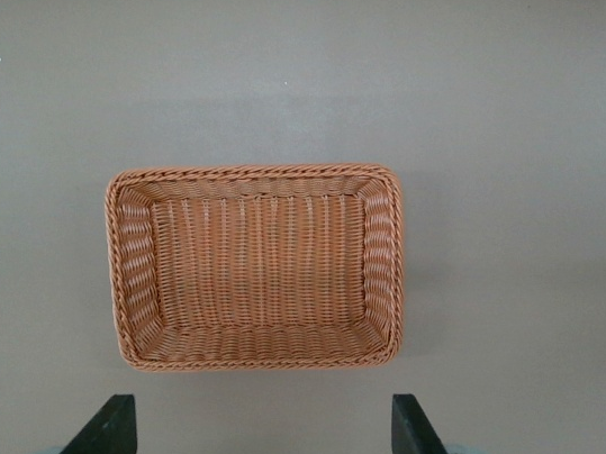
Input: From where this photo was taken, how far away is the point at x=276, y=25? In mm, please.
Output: It's roughly 545 millimetres from the lens.
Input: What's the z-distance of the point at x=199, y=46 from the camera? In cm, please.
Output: Estimated at 54.4 centimetres.
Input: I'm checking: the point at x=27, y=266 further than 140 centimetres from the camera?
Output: No.
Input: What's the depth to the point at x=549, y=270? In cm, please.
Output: It's about 57.2 centimetres away.
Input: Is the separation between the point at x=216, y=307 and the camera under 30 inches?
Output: Yes.
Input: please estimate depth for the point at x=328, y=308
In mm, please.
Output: It's about 565 millimetres away.
